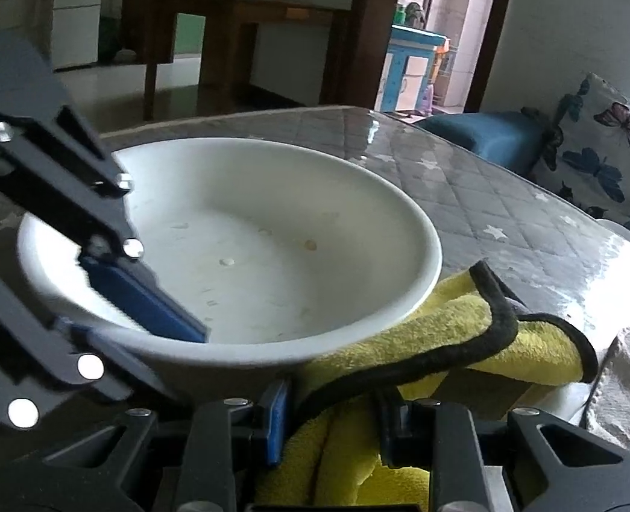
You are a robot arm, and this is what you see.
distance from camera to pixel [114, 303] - 14.9 centimetres
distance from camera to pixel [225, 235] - 27.9 centimetres
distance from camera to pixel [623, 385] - 22.3 centimetres
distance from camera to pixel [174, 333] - 16.1 centimetres
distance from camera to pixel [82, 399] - 16.7 centimetres
